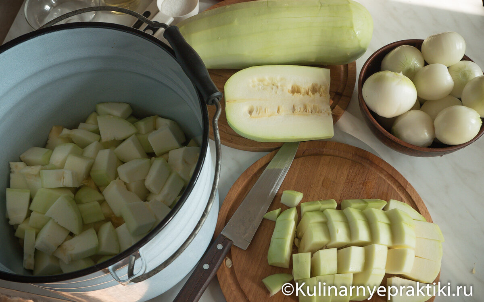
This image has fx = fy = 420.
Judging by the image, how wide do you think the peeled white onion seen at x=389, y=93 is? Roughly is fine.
About 6 cm.

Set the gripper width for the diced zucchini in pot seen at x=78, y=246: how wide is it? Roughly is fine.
About 3 cm.

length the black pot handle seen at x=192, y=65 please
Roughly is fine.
About 9 cm.

